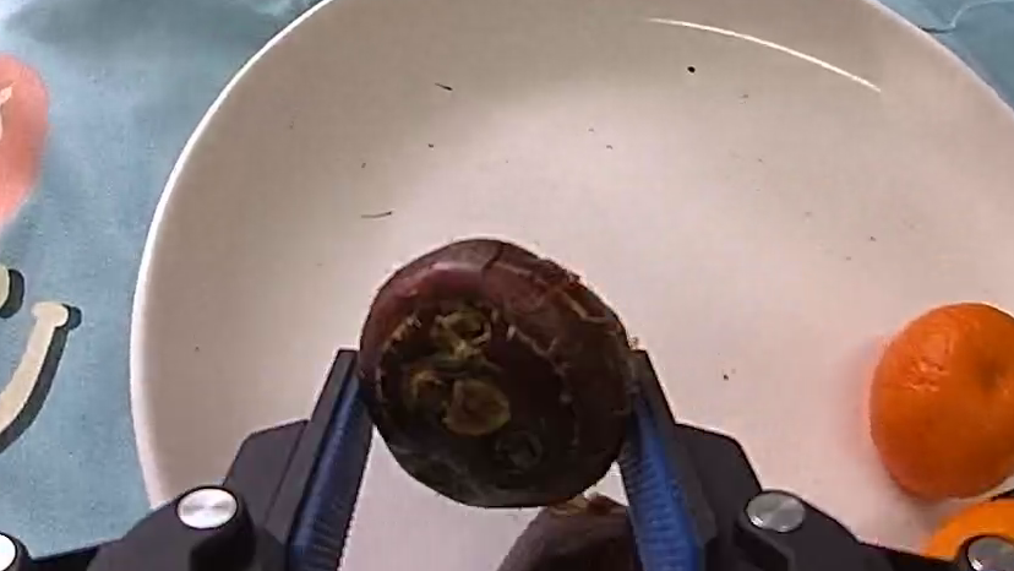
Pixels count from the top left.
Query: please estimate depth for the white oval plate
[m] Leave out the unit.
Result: 0.215
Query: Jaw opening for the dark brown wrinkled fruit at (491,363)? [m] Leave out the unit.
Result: 0.039
